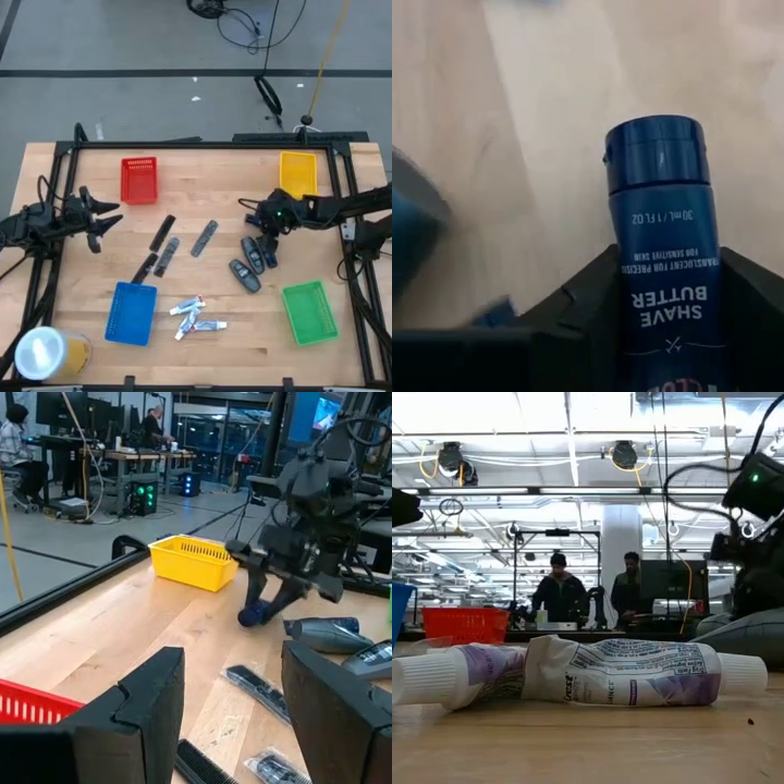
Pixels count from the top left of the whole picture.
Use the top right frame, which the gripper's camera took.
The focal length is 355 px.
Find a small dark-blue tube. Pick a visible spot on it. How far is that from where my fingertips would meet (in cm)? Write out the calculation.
Where the fingertips would meet: at (665, 259), depth ≈ 10.9 cm
Small dark-blue tube: at (655, 218), depth ≈ 8.6 cm
Forward = object depth - fingertip depth = 8.6 - 10.9 = -2.3 cm
Right of the fingertips ≈ -0.5 cm
Down from the fingertips ≈ -1.4 cm
Straight-line distance = √(forward² + right² + down²) = √((-2.3)² + (-0.5)² + (-1.4)²) = 2.7 cm
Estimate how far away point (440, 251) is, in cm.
11.5
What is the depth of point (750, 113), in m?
0.140
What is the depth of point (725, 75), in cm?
14.4
